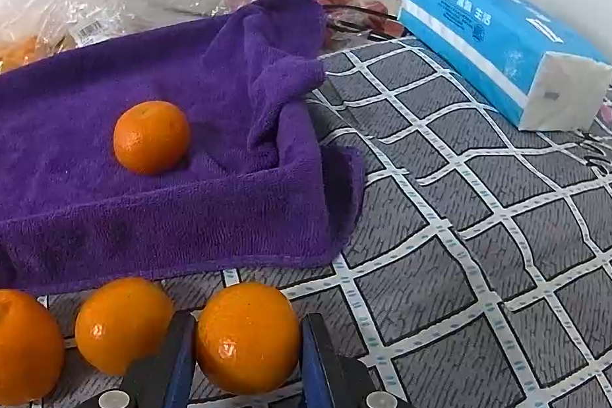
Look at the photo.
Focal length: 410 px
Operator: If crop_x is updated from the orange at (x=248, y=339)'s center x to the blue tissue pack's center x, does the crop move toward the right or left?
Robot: right
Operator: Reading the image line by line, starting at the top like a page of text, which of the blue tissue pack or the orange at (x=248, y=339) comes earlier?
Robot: the blue tissue pack
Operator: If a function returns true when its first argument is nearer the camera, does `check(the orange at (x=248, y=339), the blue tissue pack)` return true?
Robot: yes
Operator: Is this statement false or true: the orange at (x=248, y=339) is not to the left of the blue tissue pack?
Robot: false
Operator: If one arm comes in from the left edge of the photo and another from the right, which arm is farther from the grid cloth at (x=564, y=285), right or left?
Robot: left
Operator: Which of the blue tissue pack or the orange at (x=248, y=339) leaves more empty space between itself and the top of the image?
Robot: the orange
